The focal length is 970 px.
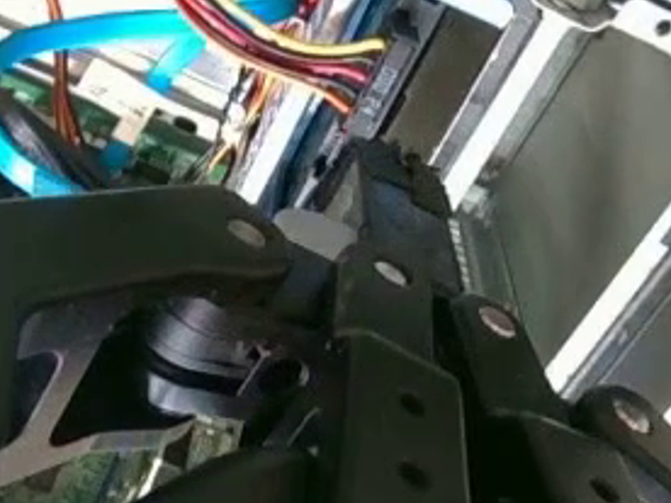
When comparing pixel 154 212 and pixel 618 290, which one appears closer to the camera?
pixel 154 212

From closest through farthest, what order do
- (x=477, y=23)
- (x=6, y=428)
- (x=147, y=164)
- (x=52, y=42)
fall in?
1. (x=6, y=428)
2. (x=477, y=23)
3. (x=52, y=42)
4. (x=147, y=164)

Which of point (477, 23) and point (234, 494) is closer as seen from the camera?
point (234, 494)

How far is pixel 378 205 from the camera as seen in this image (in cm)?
14.6

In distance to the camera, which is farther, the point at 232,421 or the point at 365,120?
the point at 365,120

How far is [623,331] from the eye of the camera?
0.684 feet

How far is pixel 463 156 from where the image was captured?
206mm

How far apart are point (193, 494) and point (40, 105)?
11.93 inches

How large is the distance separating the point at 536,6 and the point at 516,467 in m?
0.113

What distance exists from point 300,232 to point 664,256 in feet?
0.333

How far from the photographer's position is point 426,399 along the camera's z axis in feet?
0.309

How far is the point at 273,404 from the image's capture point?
0.108 m

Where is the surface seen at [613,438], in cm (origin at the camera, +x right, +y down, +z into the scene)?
(3.3, 2.2, 11.4)

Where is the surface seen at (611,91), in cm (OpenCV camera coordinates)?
(8.6, -5.0, 30.2)

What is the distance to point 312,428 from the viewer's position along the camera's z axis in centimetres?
9.2

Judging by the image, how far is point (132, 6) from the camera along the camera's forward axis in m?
0.346

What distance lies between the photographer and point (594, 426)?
4.54 inches

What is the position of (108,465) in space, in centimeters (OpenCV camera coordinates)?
(-10.5, 9.9, 44.4)

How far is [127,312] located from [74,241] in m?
0.015

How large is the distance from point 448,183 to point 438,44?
0.031 meters

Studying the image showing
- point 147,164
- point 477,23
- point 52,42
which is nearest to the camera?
point 477,23

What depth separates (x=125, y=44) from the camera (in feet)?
1.071
